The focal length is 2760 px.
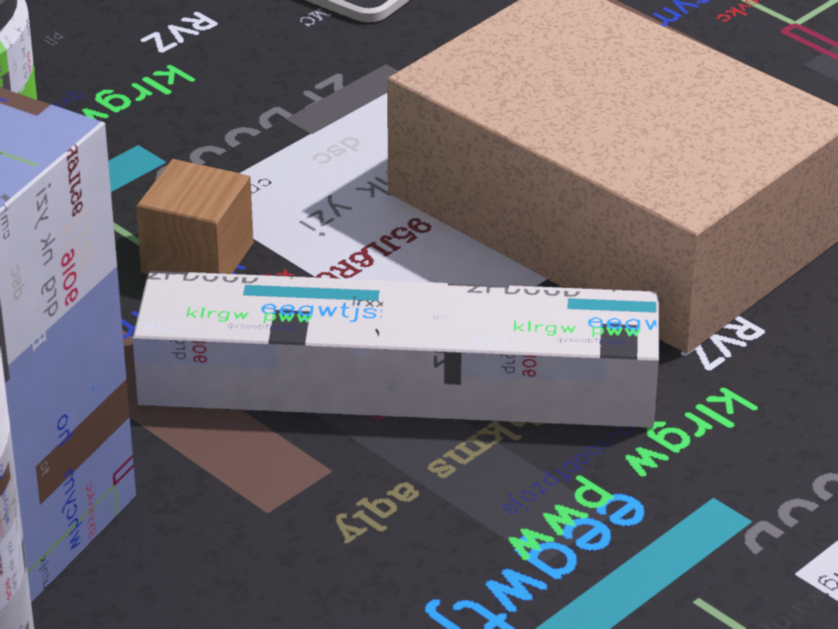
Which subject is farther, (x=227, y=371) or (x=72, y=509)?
(x=227, y=371)

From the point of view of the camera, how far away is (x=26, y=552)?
39.97 inches

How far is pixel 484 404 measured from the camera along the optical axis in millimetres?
1108

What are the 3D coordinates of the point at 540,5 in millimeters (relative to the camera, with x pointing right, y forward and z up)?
(55, 1246, 140)

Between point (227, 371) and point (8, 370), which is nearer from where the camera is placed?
point (8, 370)

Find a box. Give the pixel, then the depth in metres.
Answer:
(398, 349), 1.094 metres

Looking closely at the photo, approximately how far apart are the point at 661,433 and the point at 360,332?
5.02 inches

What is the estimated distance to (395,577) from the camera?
1042 millimetres

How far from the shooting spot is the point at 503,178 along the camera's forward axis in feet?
3.860

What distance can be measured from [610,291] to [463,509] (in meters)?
0.116

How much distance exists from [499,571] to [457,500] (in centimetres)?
4.3

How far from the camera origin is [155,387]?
3.656ft

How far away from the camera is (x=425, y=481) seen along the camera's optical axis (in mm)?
1085

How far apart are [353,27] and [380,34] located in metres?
0.015

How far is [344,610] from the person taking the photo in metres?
1.028

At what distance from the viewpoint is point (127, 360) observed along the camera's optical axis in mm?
1144

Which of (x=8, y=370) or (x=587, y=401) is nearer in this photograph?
(x=8, y=370)

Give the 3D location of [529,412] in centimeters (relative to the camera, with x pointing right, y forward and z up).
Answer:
(4.5, 110.9, -3.9)
